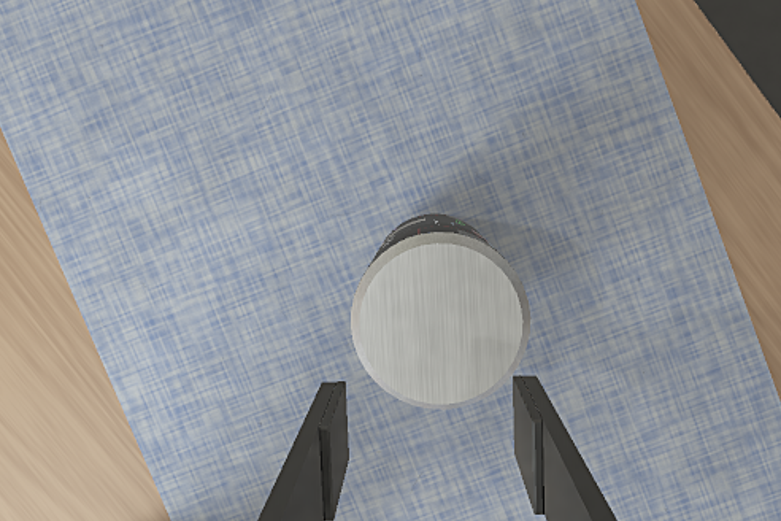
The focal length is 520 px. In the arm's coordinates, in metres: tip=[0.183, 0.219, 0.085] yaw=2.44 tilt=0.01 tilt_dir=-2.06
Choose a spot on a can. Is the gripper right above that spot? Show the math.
Can: pixel (440, 315)
Going straight down, the gripper lands at: (427, 330)
Error right in the picture ≈ 0.005 m
Error up in the picture ≈ 0.007 m
Picture right, in the arm's axes = (cos(yaw), sin(yaw)) = (cos(2.44), sin(2.44)) = (-0.764, 0.645)
Picture up, in the arm's axes = (-sin(yaw), cos(yaw)) = (-0.645, -0.764)
Move = error right · picture right + error up · picture up = 0.005 · (-0.764, 0.645) + 0.007 · (-0.645, -0.764) = (-0.008, -0.002) m
Target = tip + move = (0.183, 0.219) + (-0.008, -0.002) = (0.175, 0.217) m
Distance to move = √((-0.008)² + (-0.002)²) = 0.008 m
Lined up (within 0.02 m)? 0.008 < 0.02, so yes
